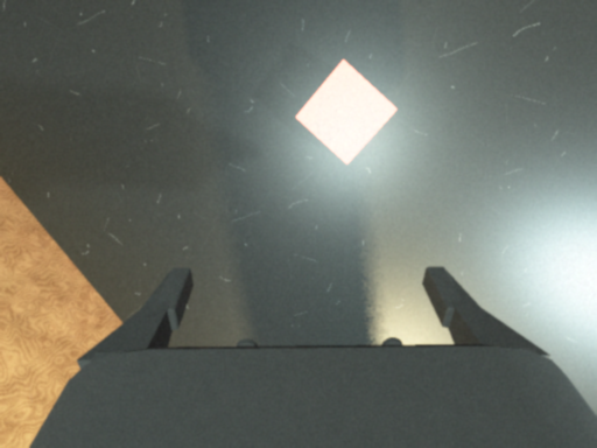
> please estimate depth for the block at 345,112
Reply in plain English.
The range from the camera to the block at 345,112 is 196 millimetres.
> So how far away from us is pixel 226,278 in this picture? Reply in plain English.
From the look of it, pixel 226,278 is 268 millimetres from the camera.
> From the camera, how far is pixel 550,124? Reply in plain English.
From the viewpoint of this photo, pixel 550,124 is 217 millimetres away.
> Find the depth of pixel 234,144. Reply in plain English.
Looking through the camera, pixel 234,144 is about 247 millimetres away.
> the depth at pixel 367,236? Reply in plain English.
Along the camera's viewing axis, pixel 367,236 is 247 millimetres out.
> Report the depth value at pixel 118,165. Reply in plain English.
Pixel 118,165 has a depth from the camera of 263 millimetres.
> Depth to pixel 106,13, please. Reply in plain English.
Measured from the camera, pixel 106,13 is 243 millimetres away.
